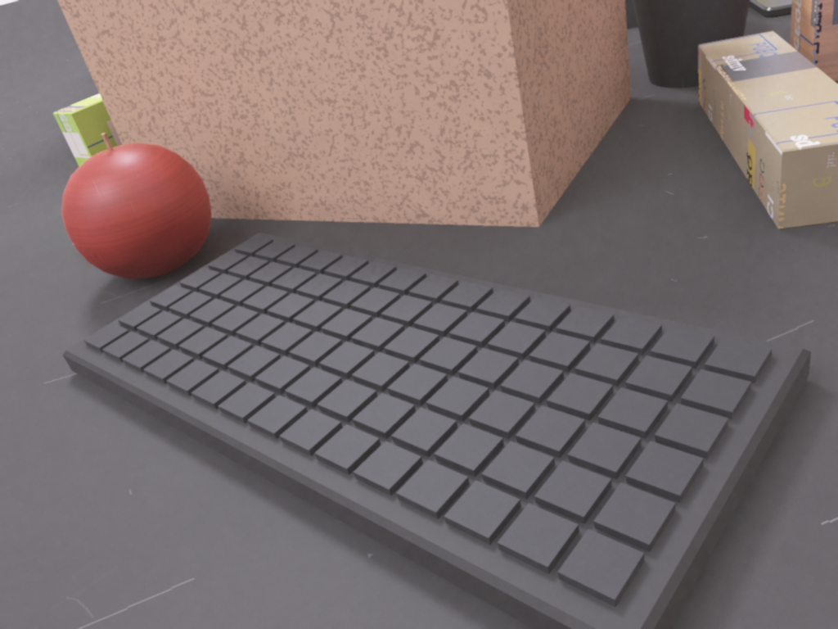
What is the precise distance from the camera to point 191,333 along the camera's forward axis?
1.105ft

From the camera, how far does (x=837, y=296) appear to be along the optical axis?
0.283 metres

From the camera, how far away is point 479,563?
19.8 centimetres

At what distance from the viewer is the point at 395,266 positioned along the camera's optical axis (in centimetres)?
34.8

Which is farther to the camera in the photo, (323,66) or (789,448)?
(323,66)

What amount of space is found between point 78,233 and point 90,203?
2.0 cm

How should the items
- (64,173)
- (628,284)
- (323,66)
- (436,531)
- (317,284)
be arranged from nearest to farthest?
(436,531), (628,284), (317,284), (323,66), (64,173)

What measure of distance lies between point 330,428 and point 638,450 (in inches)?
4.11

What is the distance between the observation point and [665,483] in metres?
0.203

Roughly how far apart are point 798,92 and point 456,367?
238 millimetres

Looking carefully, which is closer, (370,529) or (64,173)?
(370,529)

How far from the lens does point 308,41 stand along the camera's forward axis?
0.389 metres

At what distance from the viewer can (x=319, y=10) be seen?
375 millimetres

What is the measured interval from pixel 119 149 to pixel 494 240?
219 millimetres

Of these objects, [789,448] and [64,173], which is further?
[64,173]

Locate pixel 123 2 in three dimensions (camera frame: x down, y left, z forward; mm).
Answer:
(-186, 176, 433)

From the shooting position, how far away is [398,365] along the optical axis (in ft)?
0.915

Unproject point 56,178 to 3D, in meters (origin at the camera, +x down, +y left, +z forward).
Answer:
(-0.128, 0.342, 0.684)

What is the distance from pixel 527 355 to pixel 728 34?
1.152 feet

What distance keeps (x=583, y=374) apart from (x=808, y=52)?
0.346m

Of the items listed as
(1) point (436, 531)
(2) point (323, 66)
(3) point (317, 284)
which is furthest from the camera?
(2) point (323, 66)

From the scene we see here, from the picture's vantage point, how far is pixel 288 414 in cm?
26.8

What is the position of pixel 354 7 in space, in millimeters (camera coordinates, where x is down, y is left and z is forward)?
(-154, 32, 365)
